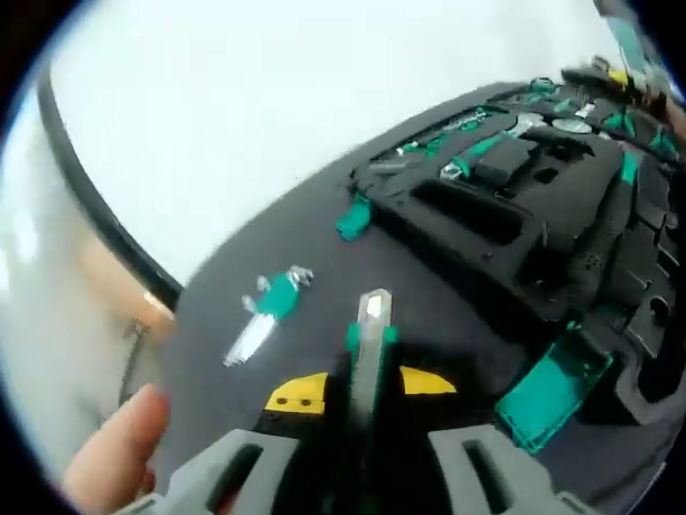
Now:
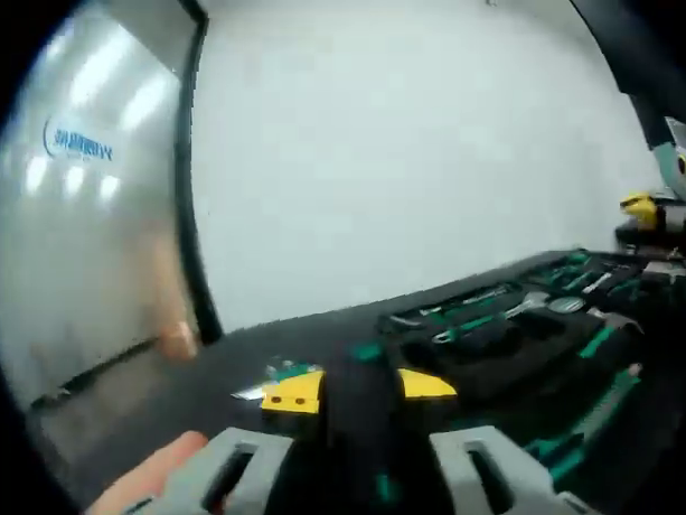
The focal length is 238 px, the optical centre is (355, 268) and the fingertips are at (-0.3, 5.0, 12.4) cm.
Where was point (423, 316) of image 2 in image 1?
[402, 155]
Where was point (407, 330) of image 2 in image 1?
[393, 176]
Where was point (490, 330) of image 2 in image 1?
[509, 151]
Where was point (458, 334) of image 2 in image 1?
[469, 161]
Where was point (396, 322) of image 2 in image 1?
[378, 170]
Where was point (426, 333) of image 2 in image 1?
[425, 170]
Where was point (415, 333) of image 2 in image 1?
[408, 174]
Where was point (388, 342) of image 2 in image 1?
[377, 194]
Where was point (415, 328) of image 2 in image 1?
[403, 170]
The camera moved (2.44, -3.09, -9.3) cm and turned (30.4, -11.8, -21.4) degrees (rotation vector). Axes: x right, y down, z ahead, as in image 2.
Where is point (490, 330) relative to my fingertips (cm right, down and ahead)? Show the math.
In image 1: (509, 151)
Lens distortion: too large to triangulate
Depth: about 24.1 cm
Right of the camera: about 16.0 cm
Down from the camera: about 7.3 cm
Offset = (right, down, depth) - fingertips = (16.0, 7.3, 24.1) - (-0.3, 5.0, 12.4) = (16.3, 2.3, 11.7) cm
Would closing now pinch that exact spot? no
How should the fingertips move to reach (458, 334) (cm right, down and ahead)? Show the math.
In image 1: (469, 161)
Lens distortion: too large to triangulate
Depth: about 26.1 cm
Right of the camera: about 12.4 cm
Down from the camera: about 7.9 cm
Offset = (right, down, depth) - fingertips = (12.4, 7.9, 26.1) - (-0.3, 5.0, 12.4) = (12.7, 2.9, 13.7) cm
Would closing now pinch that exact spot? no
